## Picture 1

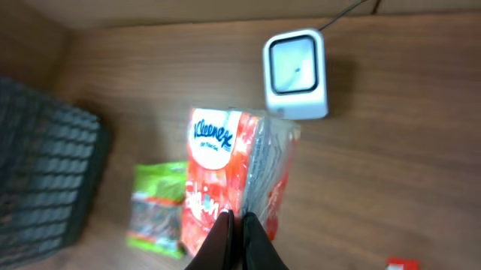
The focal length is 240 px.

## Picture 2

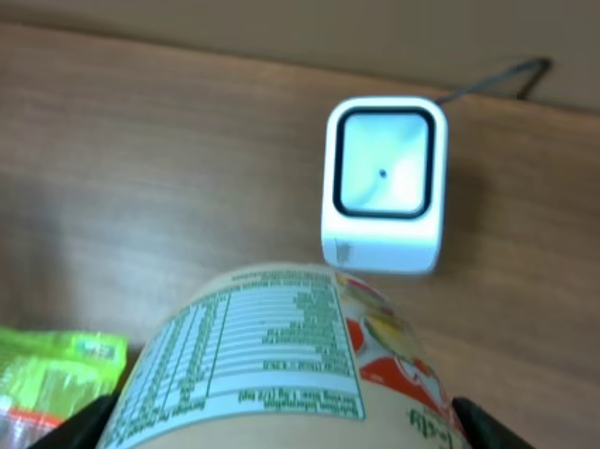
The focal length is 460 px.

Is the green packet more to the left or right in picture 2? Left
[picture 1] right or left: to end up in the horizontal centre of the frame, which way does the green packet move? Right
